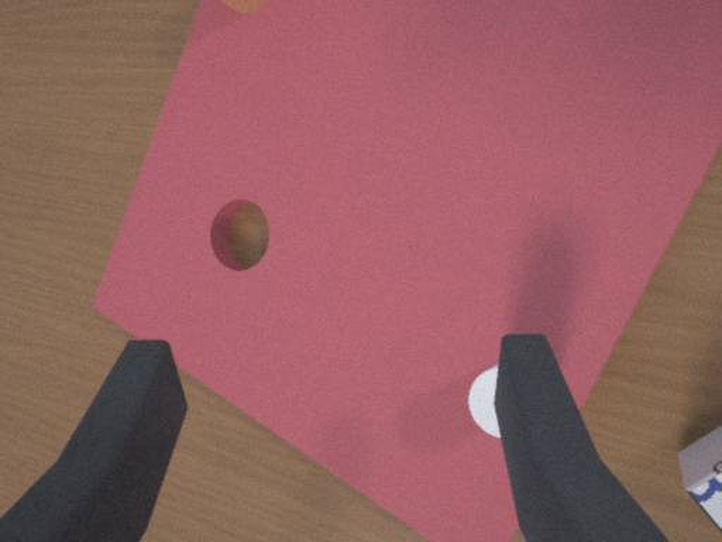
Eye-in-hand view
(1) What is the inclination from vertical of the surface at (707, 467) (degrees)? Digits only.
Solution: 1
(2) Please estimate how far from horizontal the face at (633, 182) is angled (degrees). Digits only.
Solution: 0
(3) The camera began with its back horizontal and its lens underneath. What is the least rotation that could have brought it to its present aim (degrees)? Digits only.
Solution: 24
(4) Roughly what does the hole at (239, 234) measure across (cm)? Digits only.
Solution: 2.7
